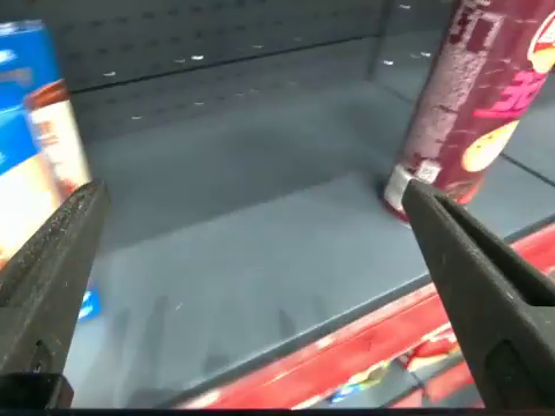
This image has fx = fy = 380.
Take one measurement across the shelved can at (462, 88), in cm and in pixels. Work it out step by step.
True size ≈ 6.8 cm
Edge pixels: (432, 70), (518, 122)
Apparent size = √((518 - 432)² + (122 - 70)²) = 100 px
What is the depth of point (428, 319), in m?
0.276
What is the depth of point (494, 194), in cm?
35.0
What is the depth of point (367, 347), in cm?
25.2
